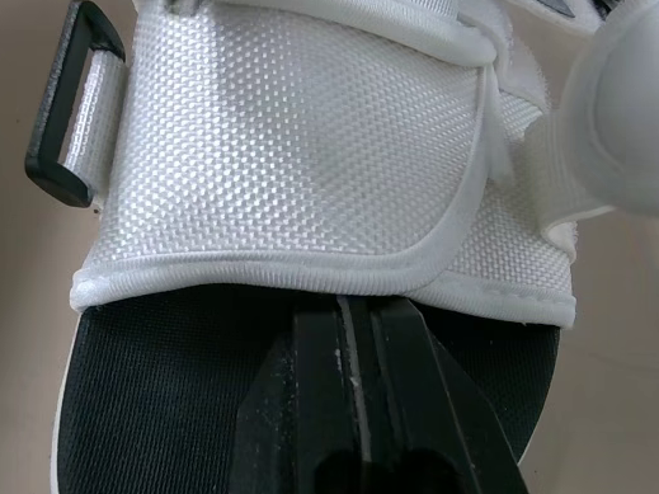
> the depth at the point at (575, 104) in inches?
Around 3.5in.
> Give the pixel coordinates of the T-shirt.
I'd need a view that shows the T-shirt, and this one doesn't.
